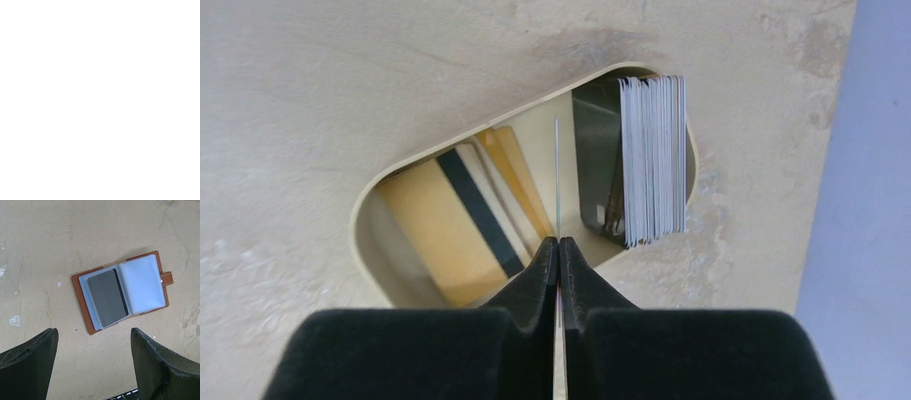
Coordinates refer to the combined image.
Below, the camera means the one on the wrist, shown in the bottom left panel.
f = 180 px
open gripper how much for the dark card near (107, 298)?
Answer:
About 0.052 m.
Looking at this picture, how long is the dark card near (107, 298)?
Answer:
About 0.085 m.
